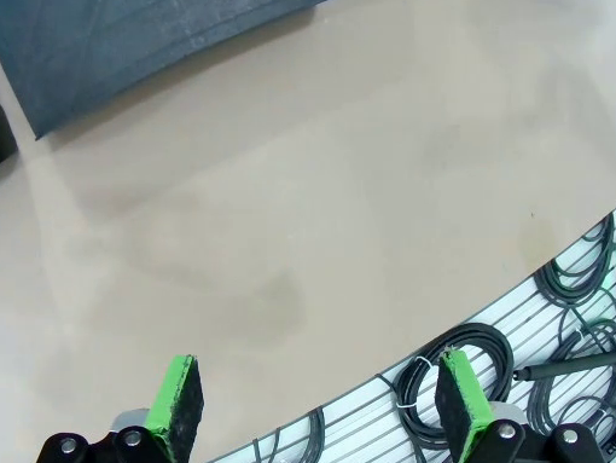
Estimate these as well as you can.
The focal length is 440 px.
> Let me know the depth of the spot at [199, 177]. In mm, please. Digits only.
309
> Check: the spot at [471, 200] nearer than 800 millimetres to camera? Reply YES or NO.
YES
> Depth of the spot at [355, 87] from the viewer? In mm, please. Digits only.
322
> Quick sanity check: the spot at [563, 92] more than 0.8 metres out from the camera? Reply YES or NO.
NO
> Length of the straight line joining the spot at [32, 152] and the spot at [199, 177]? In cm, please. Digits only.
13.4
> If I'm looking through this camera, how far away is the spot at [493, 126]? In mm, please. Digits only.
349
